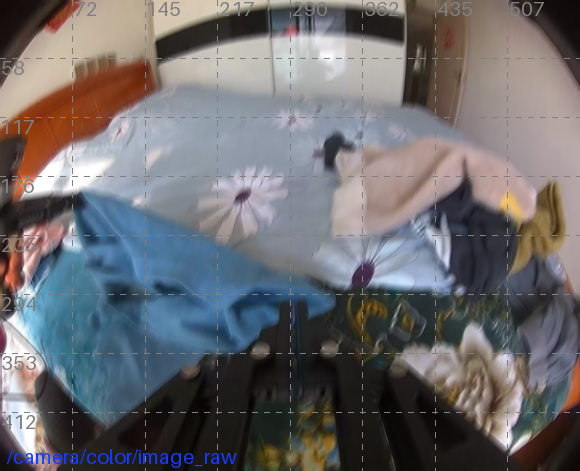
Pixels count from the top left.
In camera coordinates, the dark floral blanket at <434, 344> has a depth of 226 mm.
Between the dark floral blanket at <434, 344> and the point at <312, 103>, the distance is 1250 mm.
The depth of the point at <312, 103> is 1046 mm.
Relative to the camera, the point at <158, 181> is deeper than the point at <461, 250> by 283 mm.
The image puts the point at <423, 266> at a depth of 286 mm.
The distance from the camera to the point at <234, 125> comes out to 819 mm.
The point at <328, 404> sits 202 mm from the camera.
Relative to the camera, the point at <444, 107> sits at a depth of 1895 mm.
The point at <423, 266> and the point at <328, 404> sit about 229 mm from each other.
